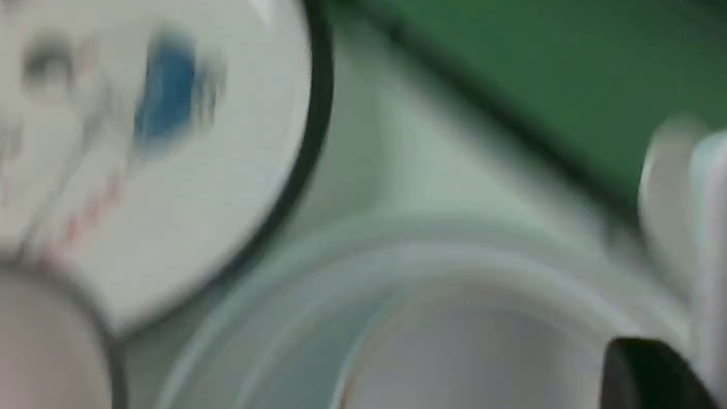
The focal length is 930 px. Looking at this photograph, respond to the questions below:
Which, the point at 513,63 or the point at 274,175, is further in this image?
the point at 513,63

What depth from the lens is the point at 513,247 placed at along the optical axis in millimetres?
299

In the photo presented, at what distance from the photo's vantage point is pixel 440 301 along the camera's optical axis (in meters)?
0.269

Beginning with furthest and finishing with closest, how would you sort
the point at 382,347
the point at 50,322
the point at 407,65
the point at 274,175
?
the point at 407,65
the point at 274,175
the point at 382,347
the point at 50,322

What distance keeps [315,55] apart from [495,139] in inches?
2.85

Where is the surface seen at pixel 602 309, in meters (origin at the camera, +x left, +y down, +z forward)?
(-0.074, 0.033, 0.290)

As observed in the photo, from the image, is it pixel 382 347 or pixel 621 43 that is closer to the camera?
pixel 382 347

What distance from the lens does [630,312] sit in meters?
0.292

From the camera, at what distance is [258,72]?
1.090 ft

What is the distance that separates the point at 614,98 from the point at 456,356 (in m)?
0.135

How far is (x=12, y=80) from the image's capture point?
1.087 ft

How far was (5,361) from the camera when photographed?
0.230 m

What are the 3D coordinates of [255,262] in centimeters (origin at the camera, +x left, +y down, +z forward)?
(3.3, 1.8, 29.1)

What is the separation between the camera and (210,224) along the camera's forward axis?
0.301 meters

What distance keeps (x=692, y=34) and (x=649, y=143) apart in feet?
0.186

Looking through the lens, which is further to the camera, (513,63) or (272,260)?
(513,63)

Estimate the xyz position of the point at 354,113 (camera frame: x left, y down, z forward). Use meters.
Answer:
(0.003, -0.033, 0.339)

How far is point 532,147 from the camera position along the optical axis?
33.6 cm

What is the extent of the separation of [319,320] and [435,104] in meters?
0.104

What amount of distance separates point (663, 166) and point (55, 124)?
0.207 meters

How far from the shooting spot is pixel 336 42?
1.166 ft

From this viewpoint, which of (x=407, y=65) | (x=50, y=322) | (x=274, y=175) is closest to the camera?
(x=50, y=322)

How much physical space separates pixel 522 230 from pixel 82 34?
0.174m
